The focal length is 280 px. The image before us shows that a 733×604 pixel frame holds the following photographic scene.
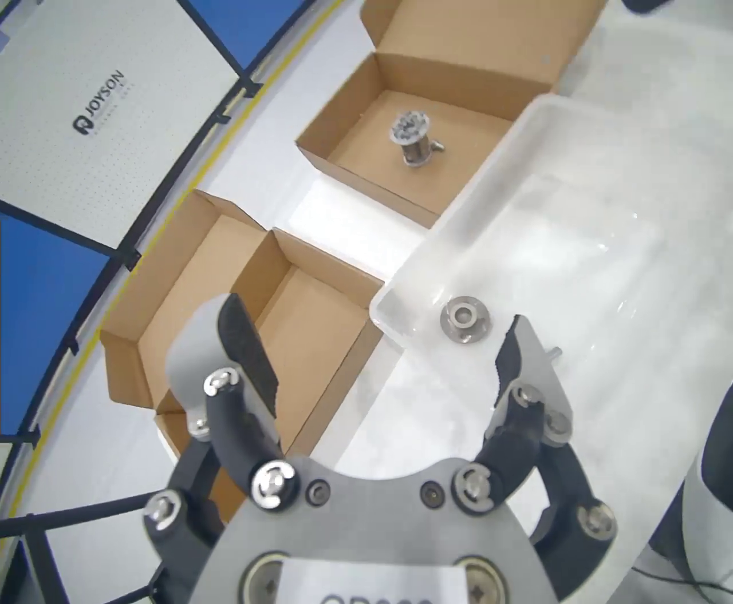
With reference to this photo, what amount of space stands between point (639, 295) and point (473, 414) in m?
0.209

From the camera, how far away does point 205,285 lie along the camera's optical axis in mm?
432

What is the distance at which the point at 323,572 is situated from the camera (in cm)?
4.8

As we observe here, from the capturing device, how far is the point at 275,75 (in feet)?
5.363

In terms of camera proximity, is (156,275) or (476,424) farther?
(156,275)

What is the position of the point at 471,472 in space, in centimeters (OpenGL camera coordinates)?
(2.4, -3.8, -6.1)

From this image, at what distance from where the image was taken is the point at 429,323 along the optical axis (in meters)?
0.335

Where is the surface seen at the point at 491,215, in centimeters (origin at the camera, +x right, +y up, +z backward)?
(16.1, 11.2, -34.2)

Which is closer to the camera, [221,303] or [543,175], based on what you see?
[221,303]

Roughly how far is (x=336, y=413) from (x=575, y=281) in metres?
0.315

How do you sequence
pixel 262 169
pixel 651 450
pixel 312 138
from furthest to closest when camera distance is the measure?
pixel 262 169, pixel 312 138, pixel 651 450

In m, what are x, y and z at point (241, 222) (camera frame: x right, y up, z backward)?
(-0.201, 0.135, -0.446)

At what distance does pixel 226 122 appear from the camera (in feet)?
5.485

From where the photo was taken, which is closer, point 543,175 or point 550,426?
point 550,426

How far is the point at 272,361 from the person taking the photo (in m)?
0.400

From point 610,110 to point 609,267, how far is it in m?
0.223

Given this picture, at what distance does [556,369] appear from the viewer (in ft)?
0.895

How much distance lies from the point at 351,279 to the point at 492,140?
28.6cm

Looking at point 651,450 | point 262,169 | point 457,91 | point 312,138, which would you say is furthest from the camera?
point 262,169

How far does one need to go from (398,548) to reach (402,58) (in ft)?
1.826

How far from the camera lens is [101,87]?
114.2cm

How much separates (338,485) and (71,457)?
2.074m

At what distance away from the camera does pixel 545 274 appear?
0.993 ft
